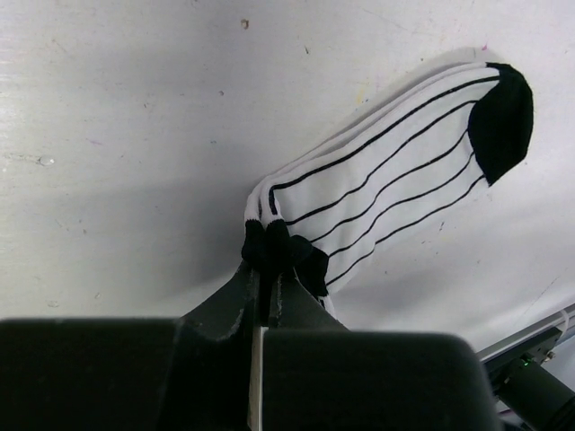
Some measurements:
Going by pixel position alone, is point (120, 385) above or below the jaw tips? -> below
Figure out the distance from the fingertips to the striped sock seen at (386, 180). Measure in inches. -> 2.8
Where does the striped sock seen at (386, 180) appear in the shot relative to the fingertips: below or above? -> above
